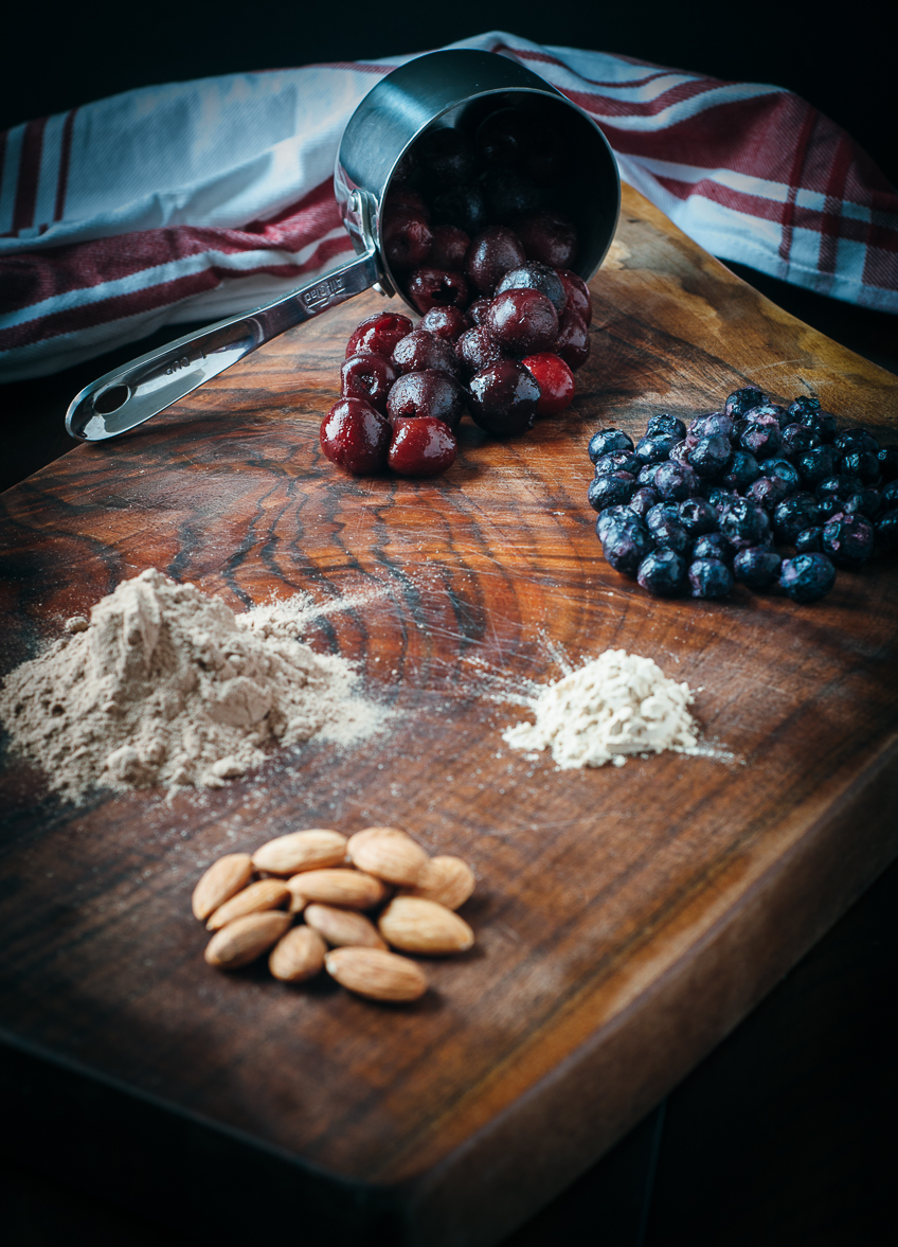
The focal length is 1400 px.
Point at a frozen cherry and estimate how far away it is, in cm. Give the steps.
Pixel: (427, 398)
Edges: (388, 396), (464, 399)
Apparent span = √((464 − 388)² + (399 − 396)²) = 76 px
Actual span ≈ 2.2 cm
Distance from the camera = focal length × actual span / apparent span = 1400 × 2.2 / 76 = 40.5 cm
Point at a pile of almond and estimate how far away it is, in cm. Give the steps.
Pixel: (336, 909)
Edges: (194, 907), (465, 922)
Apparent span = √((465 − 194)² + (922 − 907)²) = 271 px
Actual span ≈ 5.6 cm
Distance from the camera = focal length × actual span / apparent span = 1400 × 5.6 / 271 = 28.9 cm
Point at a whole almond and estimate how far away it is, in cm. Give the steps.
Pixel: (376, 973)
Edges: (324, 959), (427, 986)
Apparent span = √((427 − 324)² + (986 − 959)²) = 106 px
Actual span ≈ 2.1 cm
Distance from the camera = focal length × actual span / apparent span = 1400 × 2.1 / 106 = 27.7 cm
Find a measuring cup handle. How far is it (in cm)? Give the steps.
Pixel: (203, 354)
Edges: (67, 427), (376, 265)
Apparent span = √((376 − 67)² + (427 − 265)²) = 349 px
Actual span ≈ 10.6 cm
Distance from the camera = focal length × actual span / apparent span = 1400 × 10.6 / 349 = 42.5 cm
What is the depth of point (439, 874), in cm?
28.9
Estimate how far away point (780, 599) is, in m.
0.356
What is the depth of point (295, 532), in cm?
38.7
